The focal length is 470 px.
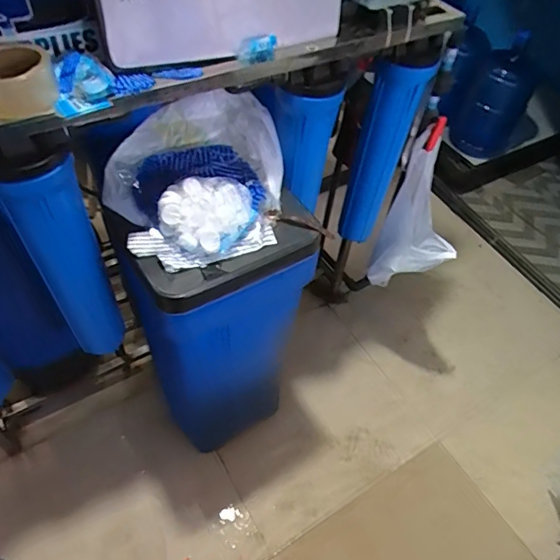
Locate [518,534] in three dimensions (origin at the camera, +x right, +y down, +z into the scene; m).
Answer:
(0.658, 0.703, 1.288)

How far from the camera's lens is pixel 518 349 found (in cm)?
163.7

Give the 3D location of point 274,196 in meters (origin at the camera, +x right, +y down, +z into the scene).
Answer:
(-0.011, -0.154, 0.862)

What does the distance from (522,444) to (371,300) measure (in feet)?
2.188

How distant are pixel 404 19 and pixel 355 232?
564 mm

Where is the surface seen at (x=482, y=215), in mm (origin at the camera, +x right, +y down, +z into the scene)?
(910, -291, 2102)

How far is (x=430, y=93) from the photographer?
3.387ft

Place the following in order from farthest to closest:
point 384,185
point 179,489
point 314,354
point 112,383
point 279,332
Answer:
point 314,354, point 112,383, point 179,489, point 384,185, point 279,332

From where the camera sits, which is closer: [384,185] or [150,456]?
[384,185]

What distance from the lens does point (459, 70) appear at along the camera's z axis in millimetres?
1991

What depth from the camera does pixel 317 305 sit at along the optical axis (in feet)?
5.781

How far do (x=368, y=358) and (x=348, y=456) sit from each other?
349mm

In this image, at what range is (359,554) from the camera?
1261 millimetres

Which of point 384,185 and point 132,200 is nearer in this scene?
point 132,200

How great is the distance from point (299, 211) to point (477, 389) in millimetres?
1062

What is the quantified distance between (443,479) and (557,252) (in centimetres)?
118.4

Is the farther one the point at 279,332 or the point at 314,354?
the point at 314,354

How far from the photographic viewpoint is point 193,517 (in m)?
1.279

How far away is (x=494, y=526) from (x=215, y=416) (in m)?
0.840

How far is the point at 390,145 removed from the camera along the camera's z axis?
1.074 m

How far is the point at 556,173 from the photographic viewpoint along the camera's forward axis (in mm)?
2305

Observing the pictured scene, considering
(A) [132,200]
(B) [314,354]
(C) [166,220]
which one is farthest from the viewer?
(B) [314,354]

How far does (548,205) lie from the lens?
2.158 meters
